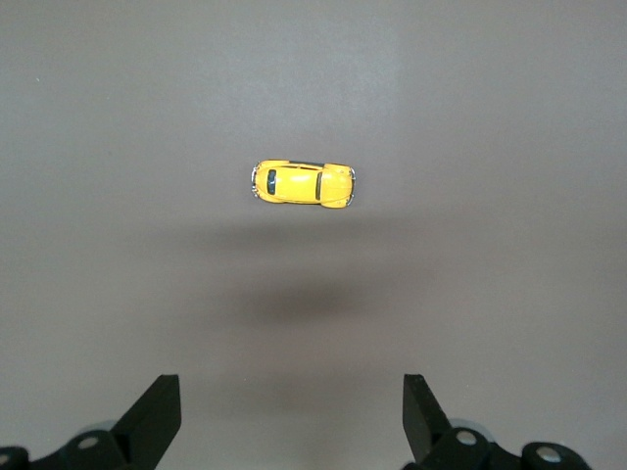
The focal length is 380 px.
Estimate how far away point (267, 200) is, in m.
0.406
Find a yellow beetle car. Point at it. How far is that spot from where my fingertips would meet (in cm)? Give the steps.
Where the fingertips would meet: at (292, 382), depth: about 16.4 cm
Yellow beetle car: at (292, 181), depth: about 38.9 cm
Ahead = object depth - fingertip depth = 38.9 - 16.4 = 22.5 cm
Right of the fingertips: about -1.4 cm
Down from the fingertips: about -12.1 cm
Straight-line distance = sqrt(ahead^2 + right^2 + down^2) = sqrt(22.5^2 + (-1.4)^2 + (-12.1)^2) = 25.6 cm
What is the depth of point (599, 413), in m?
0.499
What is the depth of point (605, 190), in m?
0.433
